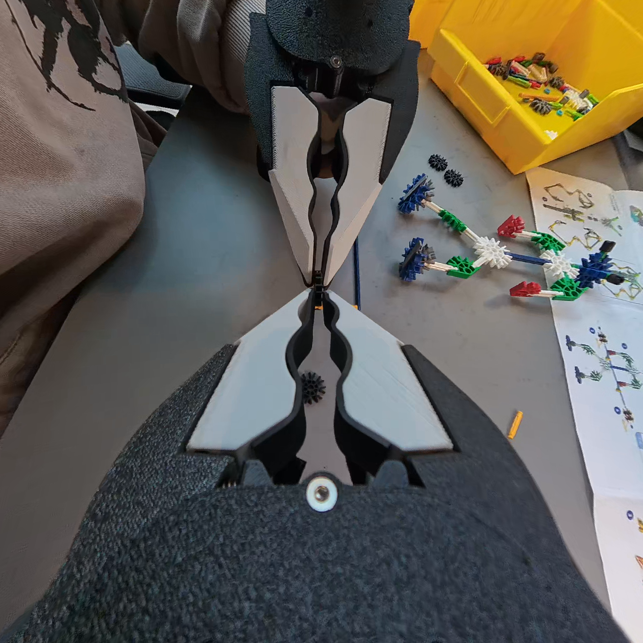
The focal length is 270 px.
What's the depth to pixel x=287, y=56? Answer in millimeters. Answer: 136
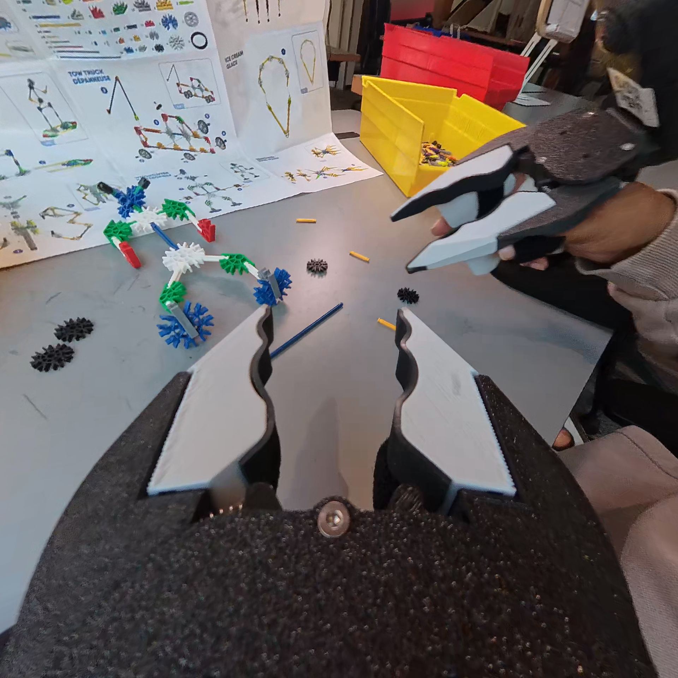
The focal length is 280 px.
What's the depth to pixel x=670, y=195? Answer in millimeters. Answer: 201
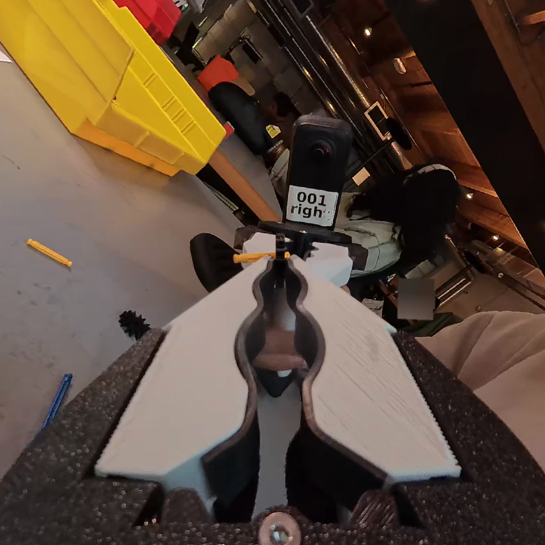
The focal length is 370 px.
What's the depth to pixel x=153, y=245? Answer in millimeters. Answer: 357
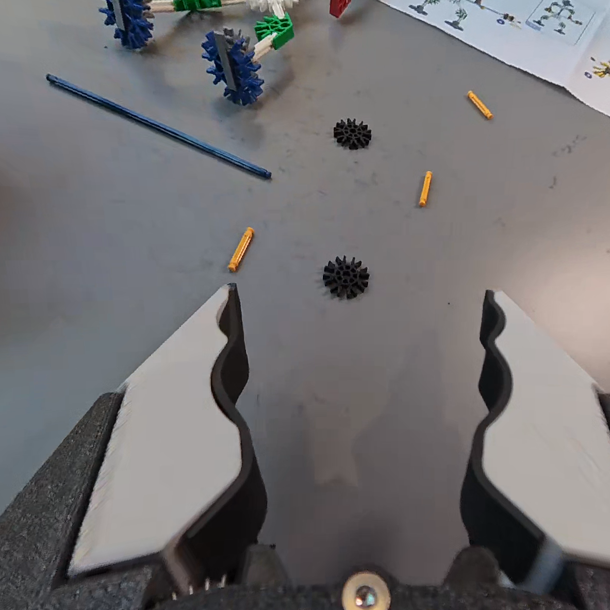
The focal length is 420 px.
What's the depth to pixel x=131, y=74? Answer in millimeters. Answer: 276
